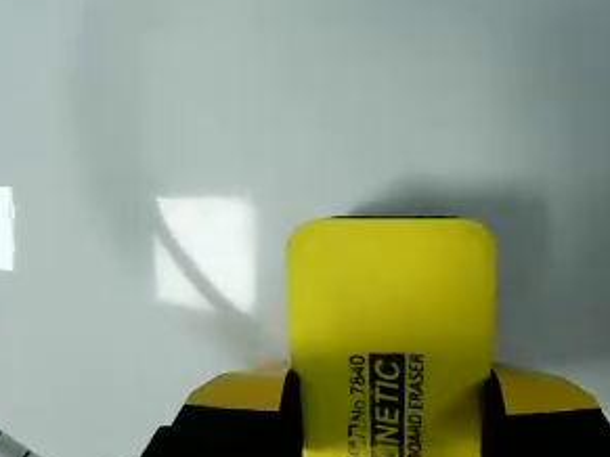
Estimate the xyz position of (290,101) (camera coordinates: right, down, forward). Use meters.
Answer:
(-0.005, -0.041, 0.139)

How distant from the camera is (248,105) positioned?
142mm

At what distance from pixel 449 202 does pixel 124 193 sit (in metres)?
0.116

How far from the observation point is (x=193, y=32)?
5.70 inches

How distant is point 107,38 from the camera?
0.505ft

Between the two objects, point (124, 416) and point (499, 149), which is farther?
point (124, 416)

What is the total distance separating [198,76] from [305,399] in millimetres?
110

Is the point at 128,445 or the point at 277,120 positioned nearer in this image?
the point at 277,120

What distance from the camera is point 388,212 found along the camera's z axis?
0.444 feet

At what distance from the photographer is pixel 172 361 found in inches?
6.28

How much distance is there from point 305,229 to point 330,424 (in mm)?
46

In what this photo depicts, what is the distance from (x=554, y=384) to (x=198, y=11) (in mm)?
159

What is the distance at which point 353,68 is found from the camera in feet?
0.437

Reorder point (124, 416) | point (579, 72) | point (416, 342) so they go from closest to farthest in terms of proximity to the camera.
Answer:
point (416, 342), point (579, 72), point (124, 416)

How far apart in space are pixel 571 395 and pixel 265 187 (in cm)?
10.7

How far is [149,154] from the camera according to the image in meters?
0.153

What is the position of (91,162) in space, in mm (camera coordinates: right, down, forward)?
(-86, -23, 160)

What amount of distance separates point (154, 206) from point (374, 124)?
0.083 m

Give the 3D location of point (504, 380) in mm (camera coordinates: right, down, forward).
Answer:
(42, 35, 86)

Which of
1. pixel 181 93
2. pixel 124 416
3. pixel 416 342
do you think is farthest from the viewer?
pixel 124 416

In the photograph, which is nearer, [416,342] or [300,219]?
[416,342]

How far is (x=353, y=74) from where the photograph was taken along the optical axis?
133 mm

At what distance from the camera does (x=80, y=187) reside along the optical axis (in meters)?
0.162
